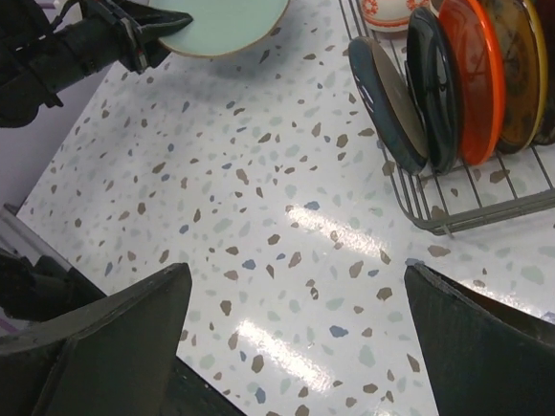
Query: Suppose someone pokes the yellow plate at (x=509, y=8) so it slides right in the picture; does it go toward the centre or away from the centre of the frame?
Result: away from the centre
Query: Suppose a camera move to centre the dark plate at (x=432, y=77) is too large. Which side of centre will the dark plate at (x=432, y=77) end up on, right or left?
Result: left
